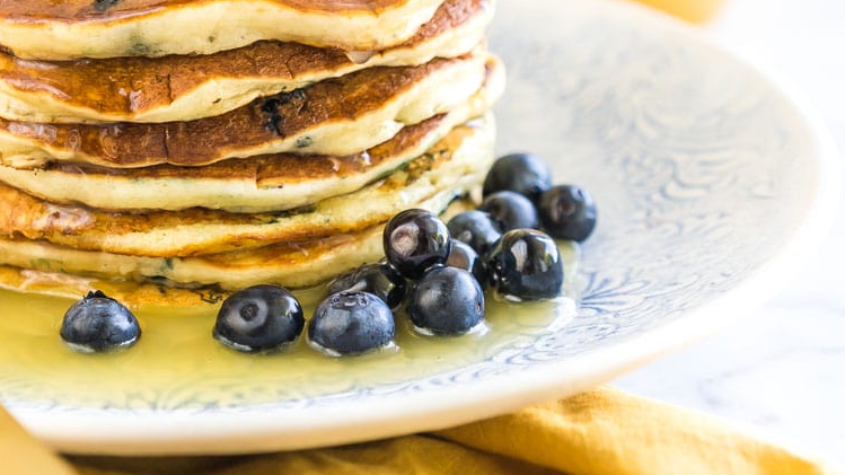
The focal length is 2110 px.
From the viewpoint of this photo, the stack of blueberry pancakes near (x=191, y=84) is 0.366 m away.
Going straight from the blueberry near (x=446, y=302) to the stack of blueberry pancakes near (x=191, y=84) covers 0.058 m.
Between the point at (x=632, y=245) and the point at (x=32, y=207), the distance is 0.114 m.
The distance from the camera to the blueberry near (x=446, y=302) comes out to 0.364 m.
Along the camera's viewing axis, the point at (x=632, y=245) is 0.398 m out.
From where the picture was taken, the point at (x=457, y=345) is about 0.363 m away.
